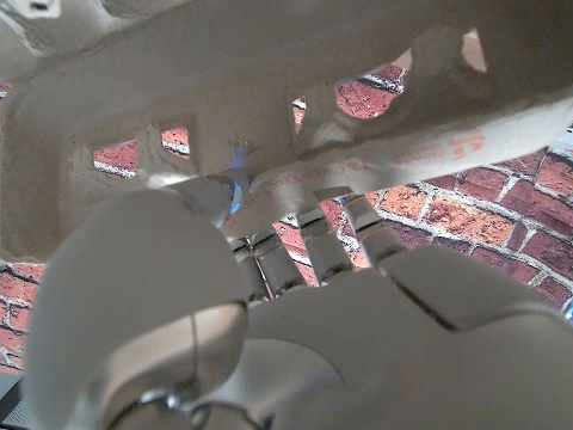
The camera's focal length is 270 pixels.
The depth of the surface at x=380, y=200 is 22.3 in.
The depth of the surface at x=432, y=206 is 22.8 in.
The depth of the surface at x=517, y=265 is 25.2 in.
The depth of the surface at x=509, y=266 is 24.9 in.
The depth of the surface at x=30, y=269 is 20.8 in.
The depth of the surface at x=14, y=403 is 43.6 in.
